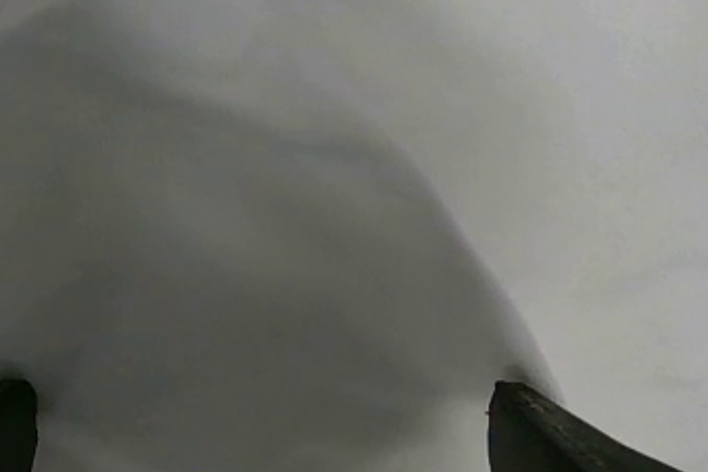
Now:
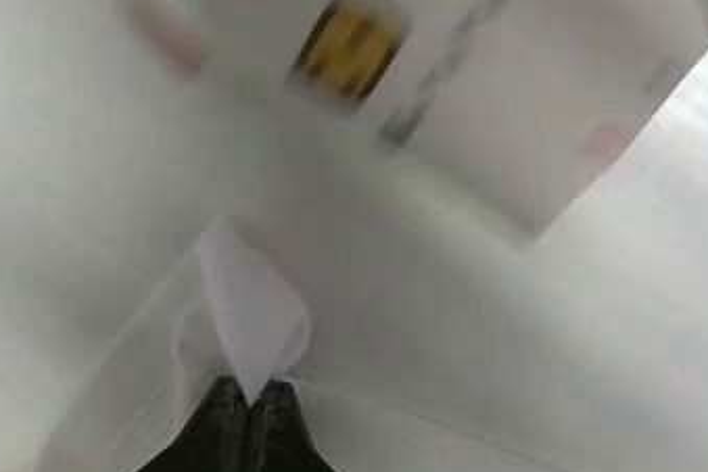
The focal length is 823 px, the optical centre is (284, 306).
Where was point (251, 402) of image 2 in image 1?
on the gripper
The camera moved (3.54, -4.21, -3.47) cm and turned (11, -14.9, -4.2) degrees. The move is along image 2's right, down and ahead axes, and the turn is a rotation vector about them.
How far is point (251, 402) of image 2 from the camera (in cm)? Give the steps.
Same point in image 1: it moves with the camera, so can't triangulate
Depth by eye ≈ 13.1 cm
